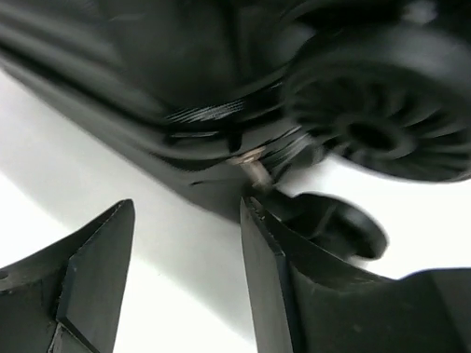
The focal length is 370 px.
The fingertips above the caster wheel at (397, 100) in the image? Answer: No.
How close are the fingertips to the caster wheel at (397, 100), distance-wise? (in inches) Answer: Roughly 3.7 in.
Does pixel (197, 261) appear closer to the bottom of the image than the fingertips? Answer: Yes.
